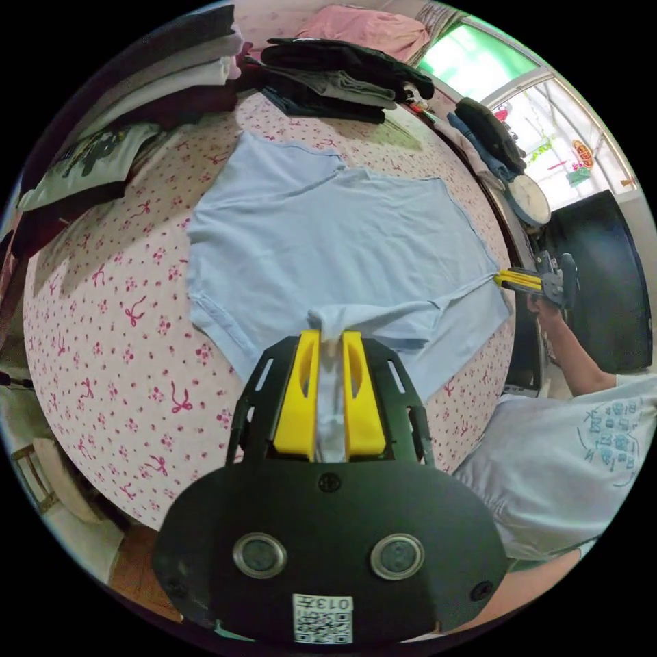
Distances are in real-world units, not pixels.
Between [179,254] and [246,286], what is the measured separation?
84 millimetres

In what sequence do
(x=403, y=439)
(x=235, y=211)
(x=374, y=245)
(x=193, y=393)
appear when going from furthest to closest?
(x=374, y=245) > (x=235, y=211) > (x=193, y=393) > (x=403, y=439)

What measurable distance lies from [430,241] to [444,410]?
27.0 centimetres

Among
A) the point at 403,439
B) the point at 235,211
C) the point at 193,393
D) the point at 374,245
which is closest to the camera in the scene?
the point at 403,439

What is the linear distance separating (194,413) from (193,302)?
105 millimetres

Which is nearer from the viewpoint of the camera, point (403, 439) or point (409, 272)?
point (403, 439)

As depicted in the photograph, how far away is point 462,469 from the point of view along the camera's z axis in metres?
0.269

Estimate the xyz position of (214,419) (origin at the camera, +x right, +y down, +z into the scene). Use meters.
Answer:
(-0.109, 0.081, 0.152)

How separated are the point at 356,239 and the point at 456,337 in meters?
0.210

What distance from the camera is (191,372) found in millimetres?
149

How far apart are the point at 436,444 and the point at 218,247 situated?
0.389 metres

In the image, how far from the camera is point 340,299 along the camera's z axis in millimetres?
205

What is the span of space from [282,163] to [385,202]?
160 millimetres

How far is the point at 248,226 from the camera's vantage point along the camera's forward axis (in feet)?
0.581

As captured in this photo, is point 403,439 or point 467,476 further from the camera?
point 467,476

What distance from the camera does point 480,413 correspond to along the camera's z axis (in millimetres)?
289

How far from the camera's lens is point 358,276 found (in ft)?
0.709

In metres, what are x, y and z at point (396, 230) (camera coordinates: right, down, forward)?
(0.096, -0.150, 0.246)

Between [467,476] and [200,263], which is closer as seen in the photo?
[200,263]

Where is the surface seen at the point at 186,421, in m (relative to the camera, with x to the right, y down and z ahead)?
(-0.137, 0.083, 0.142)

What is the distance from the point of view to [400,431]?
0.208 feet

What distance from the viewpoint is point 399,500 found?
0.039m

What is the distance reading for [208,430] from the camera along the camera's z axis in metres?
0.149
